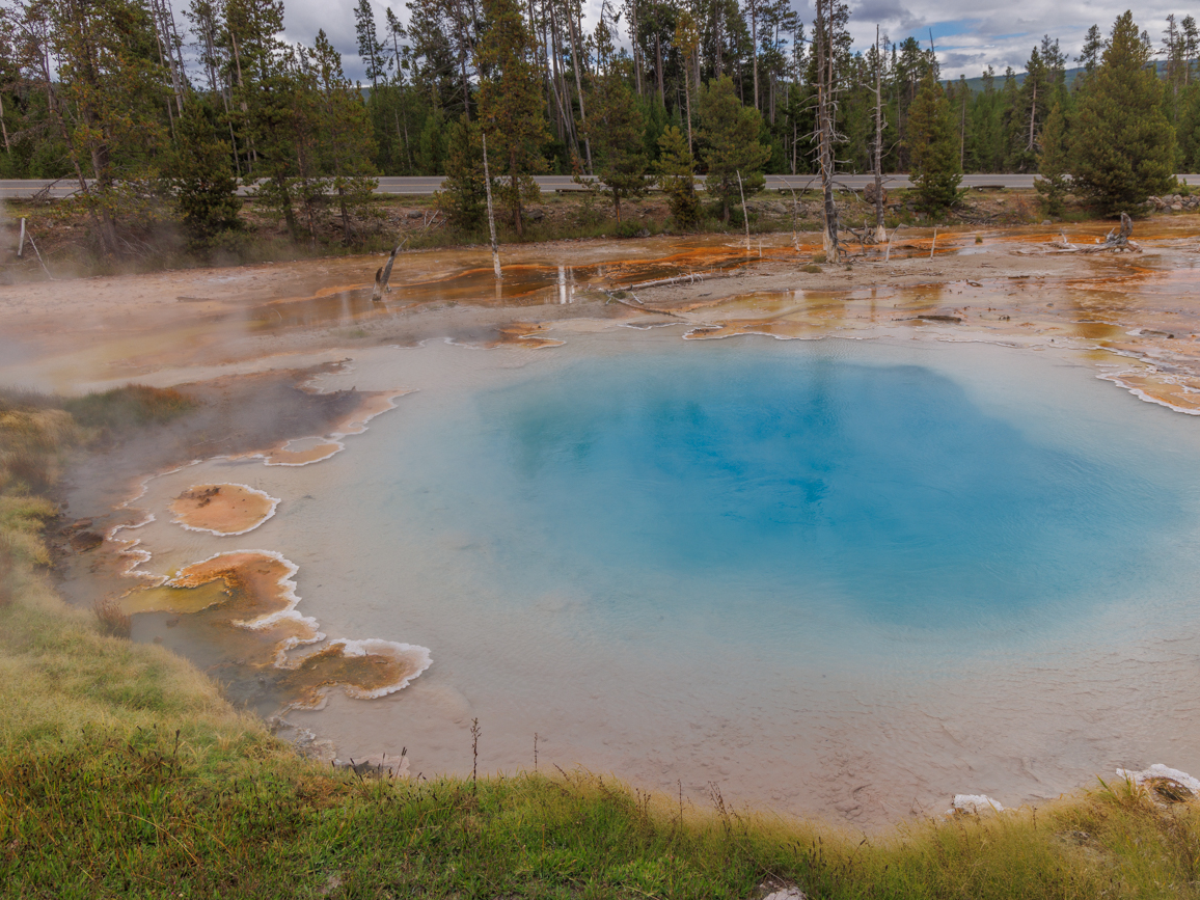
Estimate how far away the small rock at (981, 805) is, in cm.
407.6
